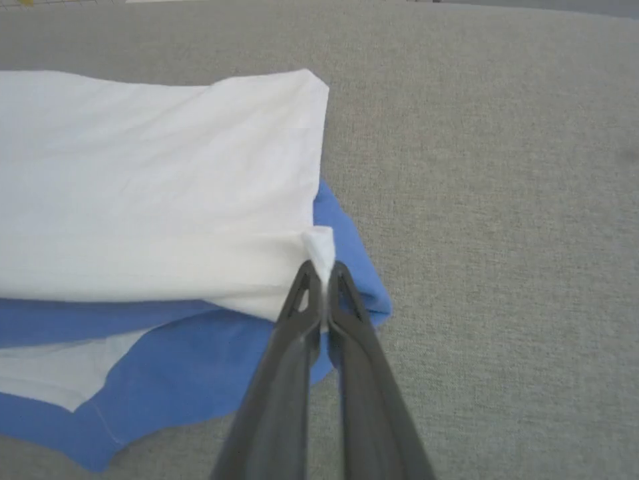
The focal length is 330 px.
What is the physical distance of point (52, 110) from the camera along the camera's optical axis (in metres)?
0.199

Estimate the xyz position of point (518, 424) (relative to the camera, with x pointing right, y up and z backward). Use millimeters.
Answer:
(85, -79, -139)

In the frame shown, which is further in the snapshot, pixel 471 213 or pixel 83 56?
pixel 83 56

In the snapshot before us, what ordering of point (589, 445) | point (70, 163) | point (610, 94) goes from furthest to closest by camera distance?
1. point (610, 94)
2. point (70, 163)
3. point (589, 445)

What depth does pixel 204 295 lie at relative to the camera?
0.138m

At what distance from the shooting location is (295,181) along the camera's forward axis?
6.70 inches

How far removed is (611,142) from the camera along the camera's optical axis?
207 millimetres

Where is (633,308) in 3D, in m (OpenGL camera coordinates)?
(0.155, -0.034, -0.159)

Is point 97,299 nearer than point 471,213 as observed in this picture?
Yes

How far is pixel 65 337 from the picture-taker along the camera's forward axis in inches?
5.89

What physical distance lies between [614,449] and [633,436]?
0.44 inches

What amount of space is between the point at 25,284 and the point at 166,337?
6.6 centimetres

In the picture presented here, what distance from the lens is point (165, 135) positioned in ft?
0.625

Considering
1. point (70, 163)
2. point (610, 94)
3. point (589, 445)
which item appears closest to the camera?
point (589, 445)

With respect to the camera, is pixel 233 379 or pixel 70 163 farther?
pixel 70 163

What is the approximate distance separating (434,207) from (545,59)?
6.64 inches

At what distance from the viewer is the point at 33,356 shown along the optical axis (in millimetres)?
152

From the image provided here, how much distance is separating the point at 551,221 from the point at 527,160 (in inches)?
1.66

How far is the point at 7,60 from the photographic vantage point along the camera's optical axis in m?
0.274

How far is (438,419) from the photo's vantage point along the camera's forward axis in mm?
142

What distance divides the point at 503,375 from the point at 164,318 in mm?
159

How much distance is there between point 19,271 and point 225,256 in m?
0.096

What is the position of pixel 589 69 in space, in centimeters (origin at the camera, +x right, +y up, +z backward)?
(20.3, 12.9, -24.2)
